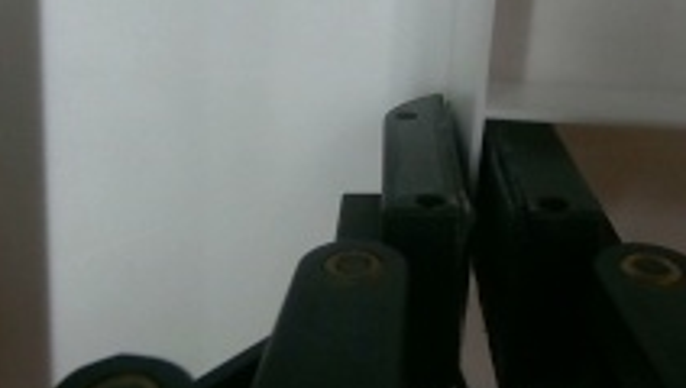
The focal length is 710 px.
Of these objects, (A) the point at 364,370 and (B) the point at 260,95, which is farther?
(B) the point at 260,95

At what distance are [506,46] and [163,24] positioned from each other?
60 mm

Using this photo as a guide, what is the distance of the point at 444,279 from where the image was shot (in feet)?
0.249

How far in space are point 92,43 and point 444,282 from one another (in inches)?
3.02

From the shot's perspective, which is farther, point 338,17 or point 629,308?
point 338,17

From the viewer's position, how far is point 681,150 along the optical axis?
0.127m

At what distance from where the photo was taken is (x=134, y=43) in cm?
11.9

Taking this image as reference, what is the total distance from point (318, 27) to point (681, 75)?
6.6 cm

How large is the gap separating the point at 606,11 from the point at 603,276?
70mm

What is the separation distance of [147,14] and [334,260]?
6.7cm

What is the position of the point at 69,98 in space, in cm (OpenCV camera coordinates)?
(-4.7, -1.7, 12.3)

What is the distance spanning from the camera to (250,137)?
12.4cm

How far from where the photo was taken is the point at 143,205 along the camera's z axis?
12.9 cm

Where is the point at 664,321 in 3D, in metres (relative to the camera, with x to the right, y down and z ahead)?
(0.029, 0.011, 0.063)

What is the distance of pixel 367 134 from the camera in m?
0.126

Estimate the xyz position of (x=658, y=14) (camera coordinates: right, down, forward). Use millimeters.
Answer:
(57, -32, 121)

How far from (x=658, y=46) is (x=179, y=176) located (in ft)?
0.292

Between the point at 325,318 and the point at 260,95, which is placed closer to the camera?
the point at 325,318

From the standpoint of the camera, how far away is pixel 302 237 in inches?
5.20

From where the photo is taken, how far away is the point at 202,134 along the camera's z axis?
0.124m

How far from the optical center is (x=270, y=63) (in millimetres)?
122
